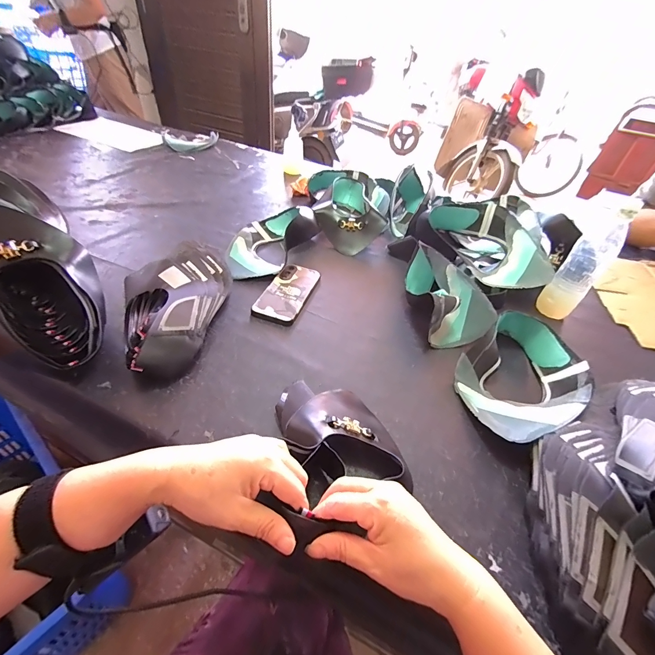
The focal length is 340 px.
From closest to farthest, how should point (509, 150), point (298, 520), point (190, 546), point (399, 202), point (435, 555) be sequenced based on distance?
1. point (435, 555)
2. point (298, 520)
3. point (399, 202)
4. point (190, 546)
5. point (509, 150)

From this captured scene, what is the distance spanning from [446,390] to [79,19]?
259.9 cm

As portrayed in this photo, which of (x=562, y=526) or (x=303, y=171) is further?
(x=303, y=171)

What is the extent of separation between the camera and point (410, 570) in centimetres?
21.3

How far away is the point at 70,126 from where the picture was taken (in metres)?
1.280

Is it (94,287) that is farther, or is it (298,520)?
(94,287)

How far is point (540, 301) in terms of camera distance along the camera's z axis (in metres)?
0.678

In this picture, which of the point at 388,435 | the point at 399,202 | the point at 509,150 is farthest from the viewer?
the point at 509,150

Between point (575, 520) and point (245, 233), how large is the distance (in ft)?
2.311

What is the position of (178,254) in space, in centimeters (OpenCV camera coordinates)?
(-26.2, -12.9, 59.1)

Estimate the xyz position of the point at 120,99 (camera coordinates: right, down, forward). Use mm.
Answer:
(-1314, -1446, 2138)

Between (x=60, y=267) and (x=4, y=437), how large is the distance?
87.7cm

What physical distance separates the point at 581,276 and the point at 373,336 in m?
0.395

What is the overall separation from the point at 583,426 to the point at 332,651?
410 mm

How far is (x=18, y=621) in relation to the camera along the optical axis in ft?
2.533

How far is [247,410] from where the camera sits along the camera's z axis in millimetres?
446

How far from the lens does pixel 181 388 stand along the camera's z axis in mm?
464

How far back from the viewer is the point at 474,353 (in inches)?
20.15

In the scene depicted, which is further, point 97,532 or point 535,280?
point 535,280

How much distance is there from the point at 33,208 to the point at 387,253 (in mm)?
713

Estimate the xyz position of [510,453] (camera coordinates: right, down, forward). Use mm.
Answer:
(239, 165, 440)

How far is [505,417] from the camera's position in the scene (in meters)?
0.451

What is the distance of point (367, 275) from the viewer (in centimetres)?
73.5
